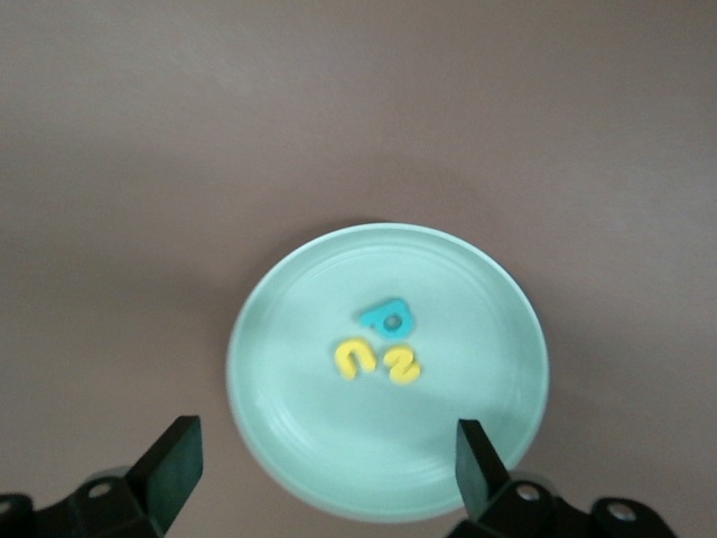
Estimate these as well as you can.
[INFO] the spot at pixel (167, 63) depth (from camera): 0.26 meters
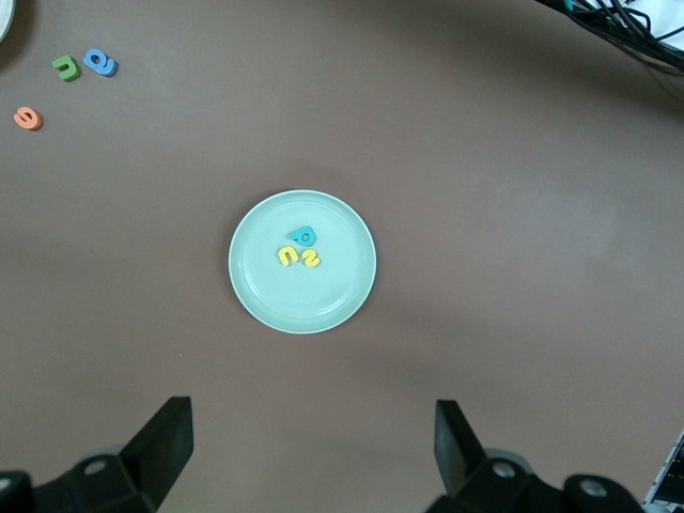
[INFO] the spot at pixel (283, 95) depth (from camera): 0.54 meters
